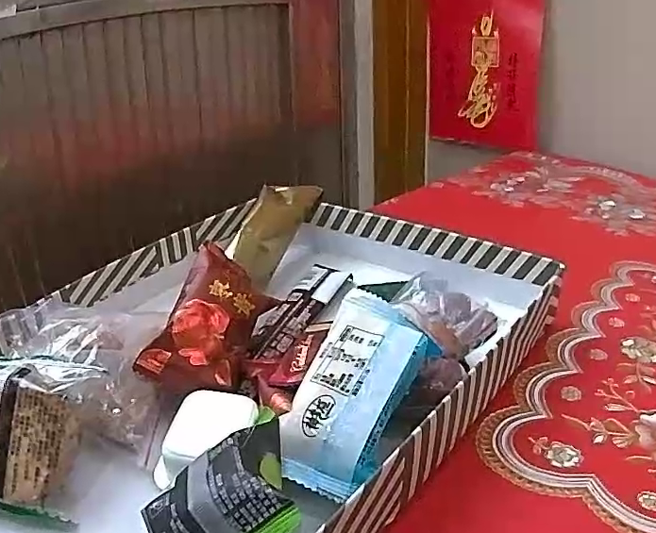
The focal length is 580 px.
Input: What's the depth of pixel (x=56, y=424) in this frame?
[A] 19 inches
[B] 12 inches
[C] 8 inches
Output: C
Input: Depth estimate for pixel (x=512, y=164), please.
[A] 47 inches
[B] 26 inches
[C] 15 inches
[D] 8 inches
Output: B
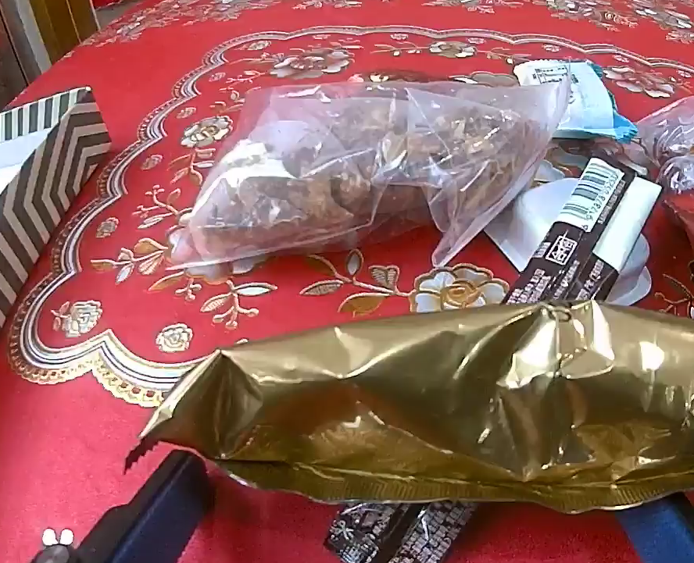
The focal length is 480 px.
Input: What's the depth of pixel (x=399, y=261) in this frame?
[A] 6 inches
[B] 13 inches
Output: A
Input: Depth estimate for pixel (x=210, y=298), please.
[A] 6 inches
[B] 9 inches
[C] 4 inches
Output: A
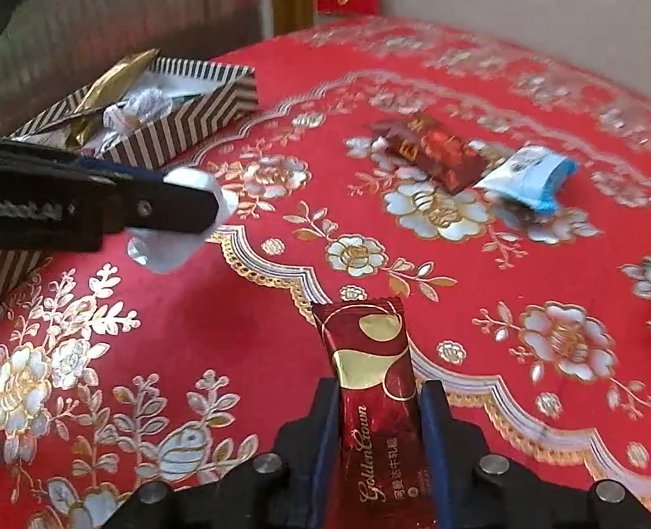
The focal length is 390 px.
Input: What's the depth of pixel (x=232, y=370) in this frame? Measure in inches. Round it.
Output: 6 inches
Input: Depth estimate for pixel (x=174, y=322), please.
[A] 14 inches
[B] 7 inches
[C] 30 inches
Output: B
